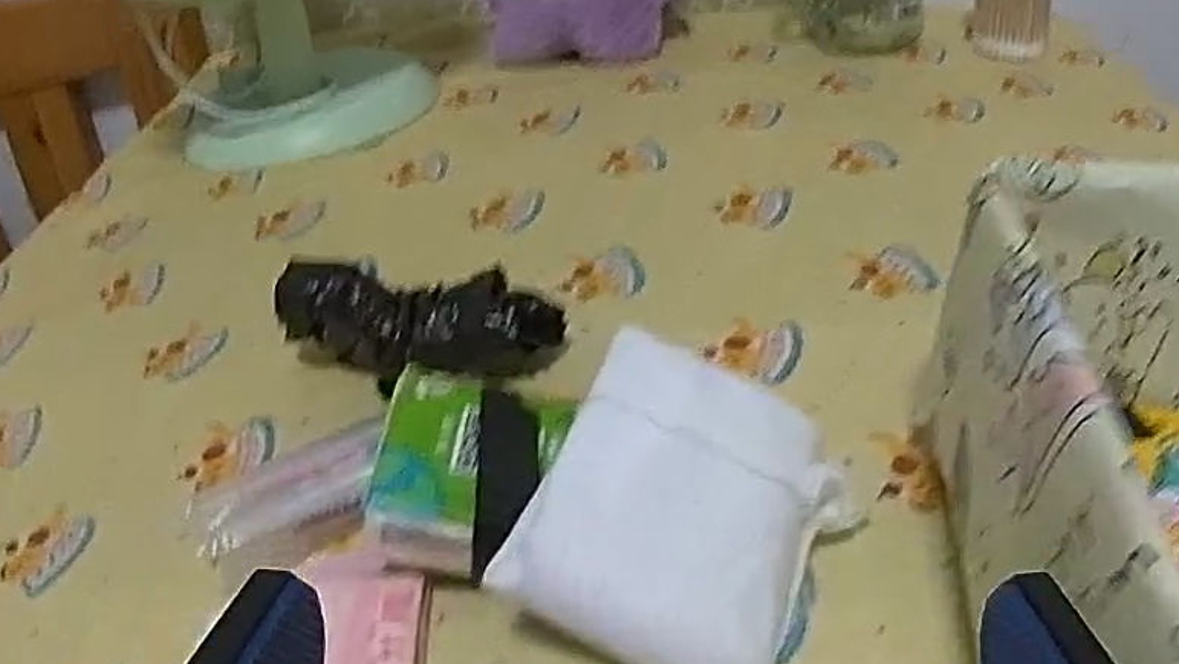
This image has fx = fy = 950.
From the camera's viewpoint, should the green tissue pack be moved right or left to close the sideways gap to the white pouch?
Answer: Right.
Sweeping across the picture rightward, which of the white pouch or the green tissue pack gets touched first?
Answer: The green tissue pack.
